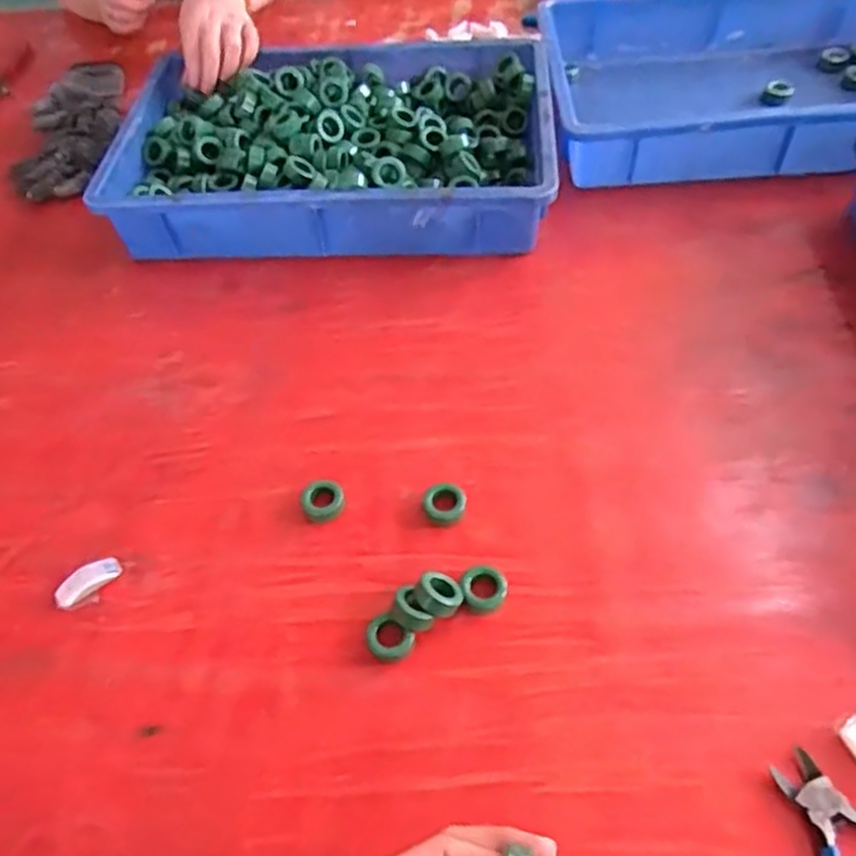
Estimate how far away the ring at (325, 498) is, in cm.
53.9
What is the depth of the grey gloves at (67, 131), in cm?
86.8
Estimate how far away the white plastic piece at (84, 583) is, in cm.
50.9
